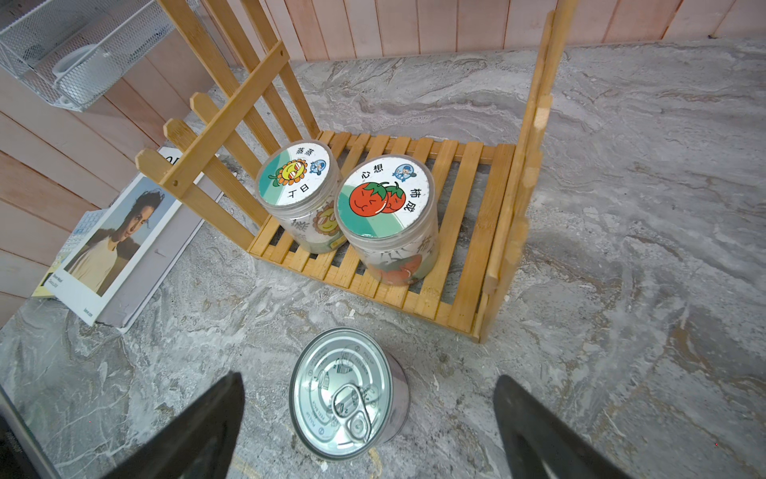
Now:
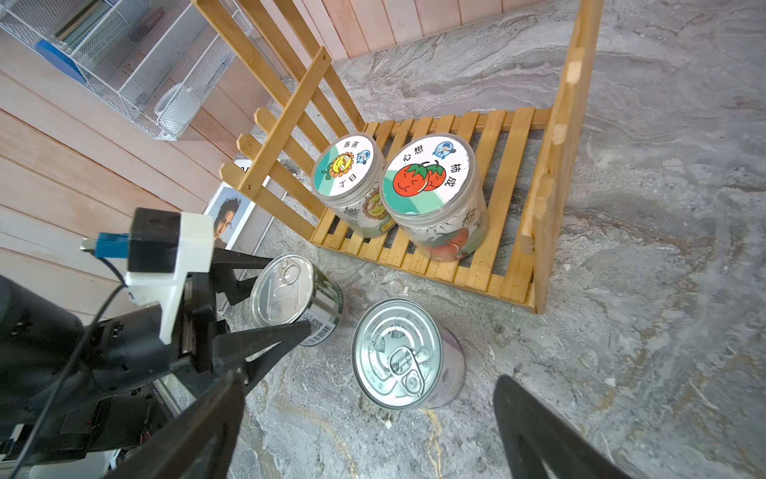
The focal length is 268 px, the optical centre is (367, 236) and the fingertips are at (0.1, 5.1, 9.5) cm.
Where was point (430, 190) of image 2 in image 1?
[388, 213]
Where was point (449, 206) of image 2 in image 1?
[407, 232]
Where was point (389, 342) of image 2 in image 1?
[333, 378]
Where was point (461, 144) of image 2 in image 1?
[422, 169]
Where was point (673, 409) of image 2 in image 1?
[591, 437]
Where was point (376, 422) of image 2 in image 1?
[311, 464]
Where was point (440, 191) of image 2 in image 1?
[399, 215]
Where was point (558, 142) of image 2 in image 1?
[529, 185]
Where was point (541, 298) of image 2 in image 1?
[487, 330]
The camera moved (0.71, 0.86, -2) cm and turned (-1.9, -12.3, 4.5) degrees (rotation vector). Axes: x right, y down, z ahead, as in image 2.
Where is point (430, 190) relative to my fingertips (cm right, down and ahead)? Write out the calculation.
Same point in image 1: (388, 213)
Lens distortion: small
Without the rotation = (388, 213) rotated by (1.9, 12.3, -4.5) degrees = (446, 199)
Disparity in x = 446 − 430 = 16 px
Pixels from centre = 446 − 367 = 79 px
Depth = (focal length × move right − pixels from centre × move ahead) / disparity = (268 × 0.71 − 79 × (-2)) / 16 = (190.28 − (-158)) / 16 = 348.28 / 16 = 21.8 cm
Right of the camera ≈ 5.1 cm
Down from the camera ≈ -3.4 cm
From the fingertips = (right, down, depth) − fingertips = (5.1, -3.4, 21.8) − (0.1, 5.1, 9.5) = (5.0, -8.5, 12.3) cm
Would closing now pinch that exact spot? no
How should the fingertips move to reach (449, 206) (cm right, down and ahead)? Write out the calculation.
Same point in image 1: (407, 232)
Lens distortion: small
Without the rotation = (407, 232) rotated by (1.9, 12.3, -4.5) degrees = (468, 217)
Disparity in x = 468 − 449 = 19 px
Pixels from centre = 468 − 367 = 101 px
Depth = (focal length × move right − pixels from centre × move ahead) / disparity = (268 × 0.71 − 101 × (-2)) / 19 = (190.28 − (-202)) / 19 = 392.28 / 19 = 20.6 cm
Right of the camera ≈ 6.3 cm
Down from the camera ≈ -2.1 cm
From the fingertips = (right, down, depth) − fingertips = (6.3, -2.1, 20.6) − (0.1, 5.1, 9.5) = (6.2, -7.2, 11.1) cm
Would closing now pinch that exact spot? no
